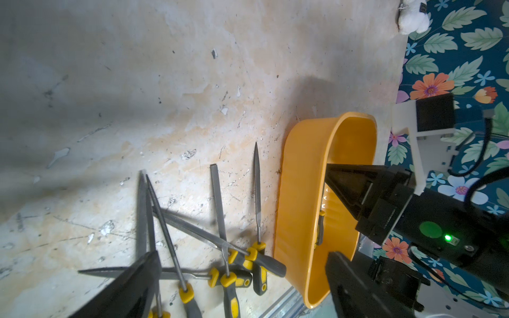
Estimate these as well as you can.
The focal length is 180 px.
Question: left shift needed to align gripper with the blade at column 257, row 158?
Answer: no

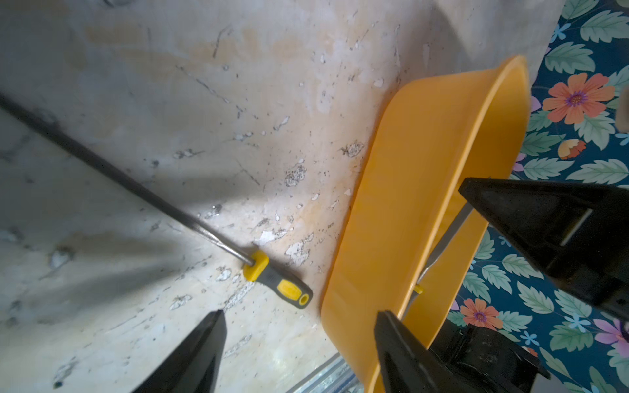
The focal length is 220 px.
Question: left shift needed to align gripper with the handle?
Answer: yes

